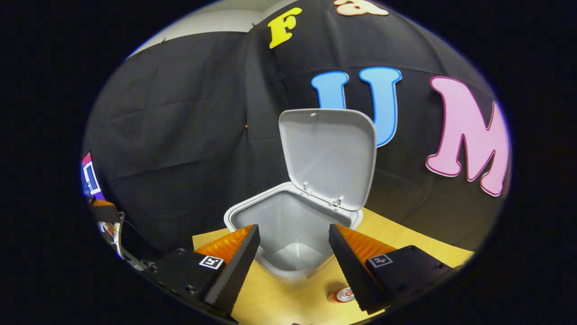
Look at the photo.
What's the depth to the surface at column 255, row 62 (millimeters)?
606 millimeters
What's the depth to the lid at column 328, row 155 (millimeters)?
254 millimeters
What's the depth to the bin at column 293, row 225 (millimeters)?
421 millimeters
What's the depth to the surface at column 276, row 101 (millimeters)?
705 millimeters
What's the depth to the surface at column 306, row 75 (millimeters)?
489 millimeters
What's the depth to the surface at column 180, row 198 (millimeters)?
757 millimeters
Which sits closer to the camera, the surface at column 317, row 225 or the surface at column 292, row 255, in this frame?
The surface at column 317, row 225
